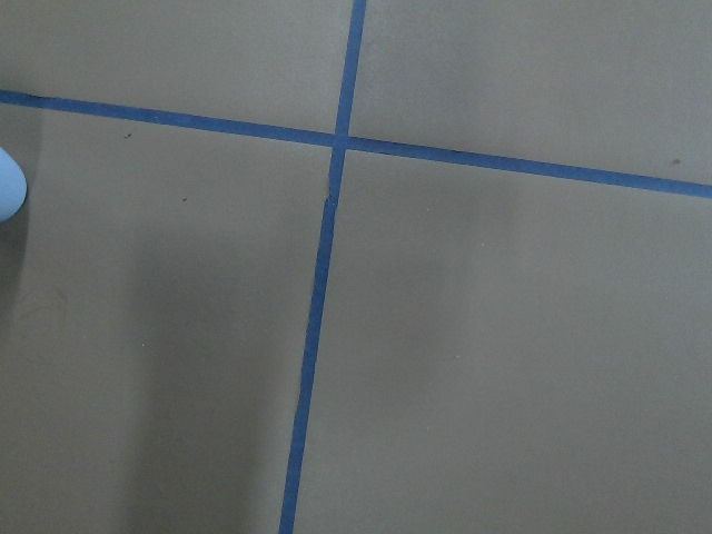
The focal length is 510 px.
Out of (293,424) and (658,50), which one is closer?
(293,424)

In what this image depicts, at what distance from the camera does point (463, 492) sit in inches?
15.08

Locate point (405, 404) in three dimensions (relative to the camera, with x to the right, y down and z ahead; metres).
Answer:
(0.036, 0.104, 0.386)

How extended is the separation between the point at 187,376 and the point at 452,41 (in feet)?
1.074

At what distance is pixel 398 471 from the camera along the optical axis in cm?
38.3

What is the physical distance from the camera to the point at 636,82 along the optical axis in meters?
0.406

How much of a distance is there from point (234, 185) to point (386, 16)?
0.585 ft

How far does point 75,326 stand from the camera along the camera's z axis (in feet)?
1.250

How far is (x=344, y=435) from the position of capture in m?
0.383

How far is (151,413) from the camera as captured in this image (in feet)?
1.245

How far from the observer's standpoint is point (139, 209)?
38.7 cm

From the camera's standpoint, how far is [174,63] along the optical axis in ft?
1.296

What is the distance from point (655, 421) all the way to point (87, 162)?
18.65 inches

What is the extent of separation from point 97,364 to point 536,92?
39.3 centimetres

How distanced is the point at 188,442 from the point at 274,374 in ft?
0.261

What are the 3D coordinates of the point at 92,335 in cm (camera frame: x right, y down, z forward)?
(-19.6, 5.2, 38.1)

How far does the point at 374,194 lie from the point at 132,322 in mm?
205

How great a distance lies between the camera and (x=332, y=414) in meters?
0.384

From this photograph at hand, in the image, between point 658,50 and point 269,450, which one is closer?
point 269,450

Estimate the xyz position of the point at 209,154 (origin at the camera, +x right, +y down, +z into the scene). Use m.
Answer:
(-0.112, -0.085, 0.392)
